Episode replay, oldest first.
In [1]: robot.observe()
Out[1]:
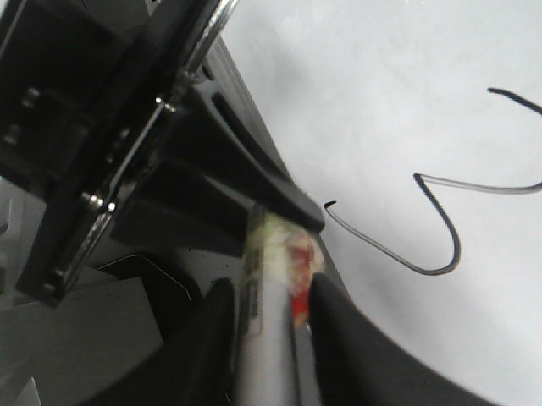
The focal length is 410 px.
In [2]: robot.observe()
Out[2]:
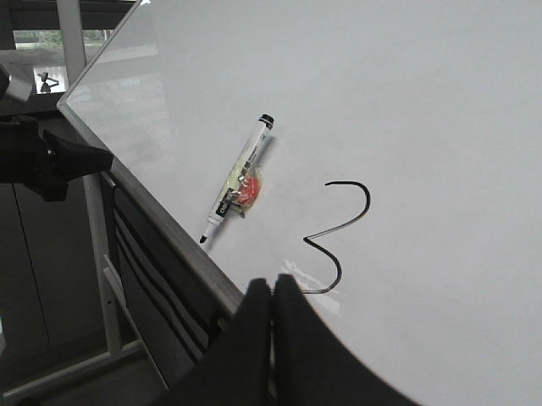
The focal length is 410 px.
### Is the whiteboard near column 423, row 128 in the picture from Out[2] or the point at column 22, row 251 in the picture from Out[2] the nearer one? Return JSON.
{"result": "whiteboard near column 423, row 128 in the picture from Out[2]"}

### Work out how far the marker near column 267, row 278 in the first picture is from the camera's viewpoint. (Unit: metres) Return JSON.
{"result_m": 0.111}

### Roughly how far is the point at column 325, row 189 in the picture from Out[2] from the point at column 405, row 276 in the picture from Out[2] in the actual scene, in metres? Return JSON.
{"result_m": 0.105}

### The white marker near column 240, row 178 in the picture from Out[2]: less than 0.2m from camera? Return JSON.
{"result": false}

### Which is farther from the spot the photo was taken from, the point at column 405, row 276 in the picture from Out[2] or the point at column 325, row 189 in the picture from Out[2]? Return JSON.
{"result": "point at column 325, row 189 in the picture from Out[2]"}

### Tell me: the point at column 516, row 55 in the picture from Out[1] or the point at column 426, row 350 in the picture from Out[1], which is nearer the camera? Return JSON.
{"result": "point at column 516, row 55 in the picture from Out[1]"}

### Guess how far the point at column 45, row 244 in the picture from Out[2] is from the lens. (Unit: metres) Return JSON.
{"result_m": 1.093}

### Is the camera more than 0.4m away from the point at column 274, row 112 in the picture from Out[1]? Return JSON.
{"result": false}

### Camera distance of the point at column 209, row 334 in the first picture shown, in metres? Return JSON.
{"result_m": 0.082}

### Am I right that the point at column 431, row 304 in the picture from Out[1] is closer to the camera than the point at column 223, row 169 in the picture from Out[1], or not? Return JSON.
{"result": false}

